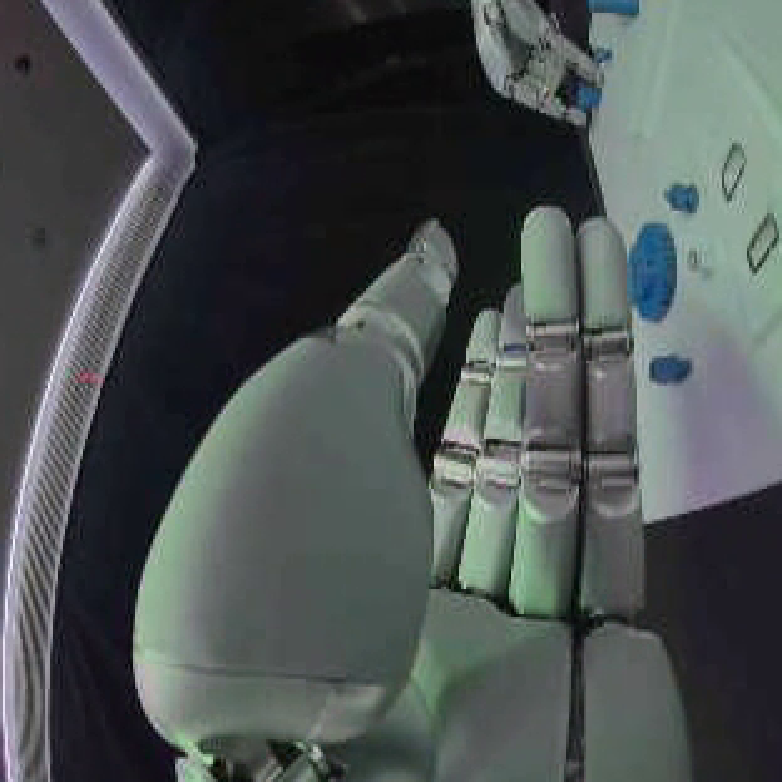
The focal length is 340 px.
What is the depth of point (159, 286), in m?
1.089
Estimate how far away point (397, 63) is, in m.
1.006
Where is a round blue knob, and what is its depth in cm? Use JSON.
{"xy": [650, 261], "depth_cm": 19.7}
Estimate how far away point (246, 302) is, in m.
0.888
